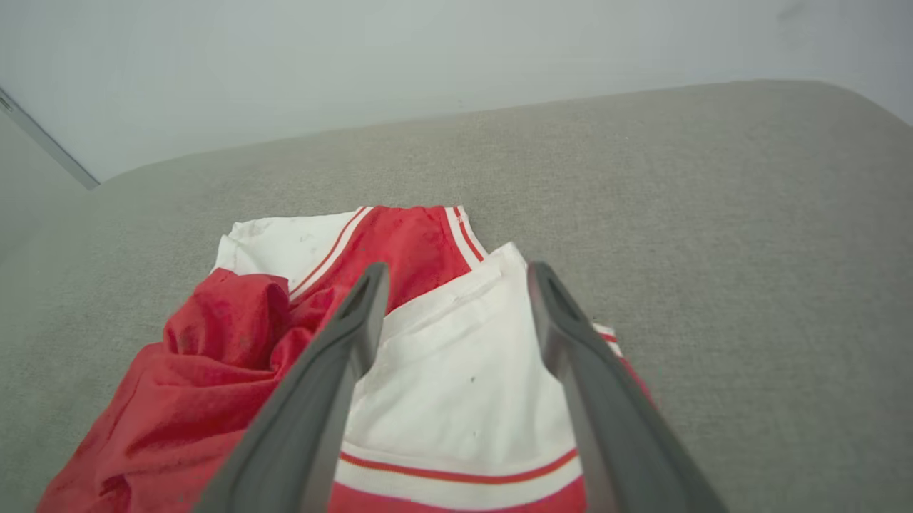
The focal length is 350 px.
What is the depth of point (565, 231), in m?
0.252
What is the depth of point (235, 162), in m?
0.465
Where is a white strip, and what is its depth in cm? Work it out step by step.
Position in the image: (356, 221)
Edge pixels: (302, 292), (370, 207)
Size in the image = sqrt((370 - 302)^2 + (292 - 207)^2) = 109 px
Real size ≈ 9.0 cm
Distance from the camera = focal length * real size / size in the image = 350 * 9.0 / 109 = 28.9 cm
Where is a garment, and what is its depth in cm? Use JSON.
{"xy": [458, 444], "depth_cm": 16.7}
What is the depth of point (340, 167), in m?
0.386
